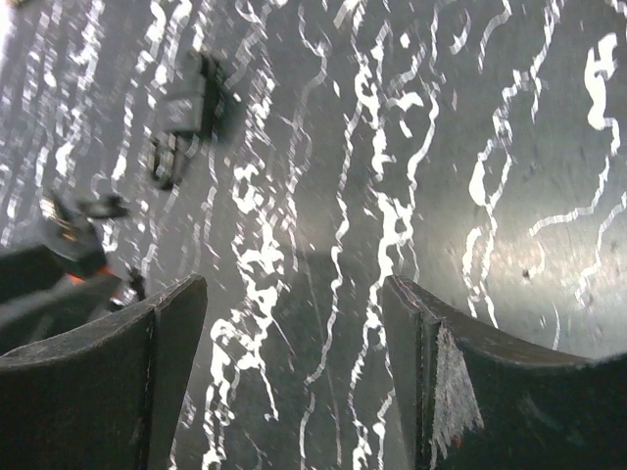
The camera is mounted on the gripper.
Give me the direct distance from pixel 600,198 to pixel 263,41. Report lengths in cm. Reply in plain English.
My estimate is 29.0 cm.
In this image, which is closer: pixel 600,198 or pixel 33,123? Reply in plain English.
Pixel 600,198, I think.
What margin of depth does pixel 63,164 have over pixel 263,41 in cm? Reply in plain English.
Around 13.9 cm deeper.
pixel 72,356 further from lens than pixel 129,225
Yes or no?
No.
